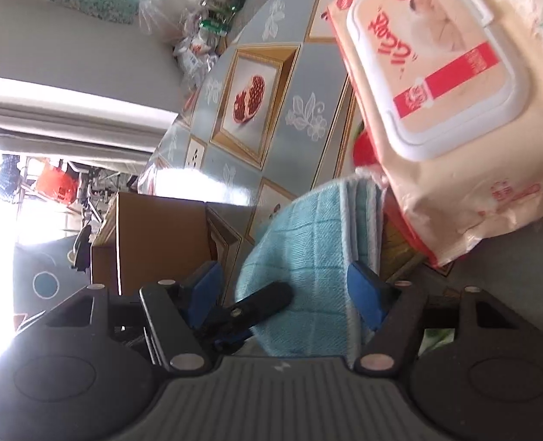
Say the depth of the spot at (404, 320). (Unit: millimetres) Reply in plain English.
In camera coordinates, the spot at (404, 320) has a depth of 73 millimetres.

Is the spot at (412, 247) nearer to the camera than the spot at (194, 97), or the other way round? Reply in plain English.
Out of the spot at (194, 97) and the spot at (412, 247), closest to the camera is the spot at (412, 247).

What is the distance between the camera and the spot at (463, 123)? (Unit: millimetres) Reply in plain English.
Seen from the camera, the spot at (463, 123) lies at a depth of 123 millimetres.

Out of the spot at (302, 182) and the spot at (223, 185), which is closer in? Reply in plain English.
Of the spot at (302, 182) and the spot at (223, 185), the lower depth value goes to the spot at (302, 182).

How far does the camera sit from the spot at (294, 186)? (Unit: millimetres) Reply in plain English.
The range from the camera to the spot at (294, 186) is 292 millimetres.

